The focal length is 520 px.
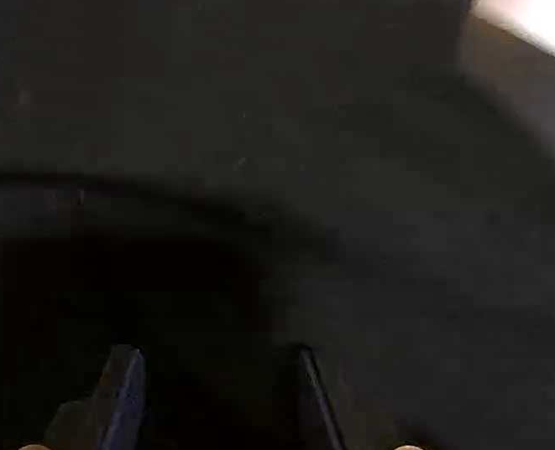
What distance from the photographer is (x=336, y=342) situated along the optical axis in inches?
5.57

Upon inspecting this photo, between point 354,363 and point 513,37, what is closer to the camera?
point 354,363

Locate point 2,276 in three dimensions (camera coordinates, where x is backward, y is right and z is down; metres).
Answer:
(-0.135, -0.080, 0.015)

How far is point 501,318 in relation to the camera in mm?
155

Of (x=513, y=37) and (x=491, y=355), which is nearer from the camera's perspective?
(x=491, y=355)

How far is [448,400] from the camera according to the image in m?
0.138

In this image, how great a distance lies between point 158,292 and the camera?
0.141m

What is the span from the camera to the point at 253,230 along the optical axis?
0.156 m

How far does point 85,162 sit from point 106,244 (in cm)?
3.3

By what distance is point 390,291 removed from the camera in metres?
0.153

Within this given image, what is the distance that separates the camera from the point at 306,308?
0.145m

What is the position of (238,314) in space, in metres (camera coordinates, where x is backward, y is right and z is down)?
(-0.141, -0.011, 0.025)

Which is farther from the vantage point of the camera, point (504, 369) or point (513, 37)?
point (513, 37)

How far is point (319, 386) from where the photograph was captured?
99 millimetres

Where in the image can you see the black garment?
[135,105]

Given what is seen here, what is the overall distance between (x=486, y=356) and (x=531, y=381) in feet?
0.061

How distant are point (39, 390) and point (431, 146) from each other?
158 millimetres

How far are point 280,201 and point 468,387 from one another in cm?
8.2
